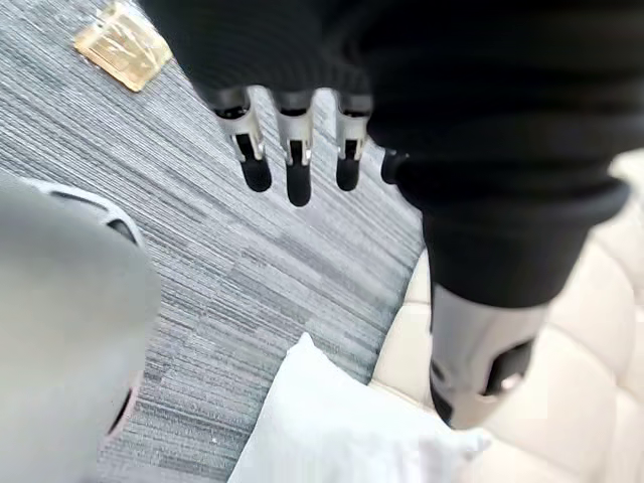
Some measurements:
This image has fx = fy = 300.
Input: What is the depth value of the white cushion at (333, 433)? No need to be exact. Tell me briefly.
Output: 0.45 meters from the camera.
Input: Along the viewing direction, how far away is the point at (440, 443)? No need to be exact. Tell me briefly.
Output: 0.38 meters from the camera.
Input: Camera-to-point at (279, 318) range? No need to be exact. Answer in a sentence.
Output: It's about 0.66 meters away.
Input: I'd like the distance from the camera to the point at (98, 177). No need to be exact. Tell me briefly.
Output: 0.49 meters from the camera.
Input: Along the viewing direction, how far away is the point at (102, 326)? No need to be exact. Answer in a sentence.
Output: It's 0.19 meters away.
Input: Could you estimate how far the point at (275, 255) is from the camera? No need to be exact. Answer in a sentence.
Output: The point at (275, 255) sits about 0.66 meters away.
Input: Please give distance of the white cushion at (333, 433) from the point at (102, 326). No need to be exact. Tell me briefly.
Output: About 0.37 meters apart.
